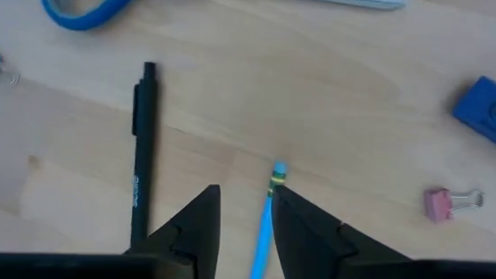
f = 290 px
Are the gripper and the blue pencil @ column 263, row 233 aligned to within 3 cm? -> no
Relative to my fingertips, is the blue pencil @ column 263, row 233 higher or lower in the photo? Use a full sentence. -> The blue pencil @ column 263, row 233 is lower in the photo.
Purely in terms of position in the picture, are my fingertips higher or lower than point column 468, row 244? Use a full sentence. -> The fingertips are higher in the picture.
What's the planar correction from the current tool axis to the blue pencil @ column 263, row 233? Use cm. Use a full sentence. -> The in-plane displacement from the gripper axis to the blue pencil @ column 263, row 233 amounts to 1.4 cm to the right and 4.9 cm down.
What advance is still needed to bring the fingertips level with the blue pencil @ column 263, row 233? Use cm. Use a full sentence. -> The forward distance from the fingertips along the approach axis to the blue pencil @ column 263, row 233 is 4.3 cm.
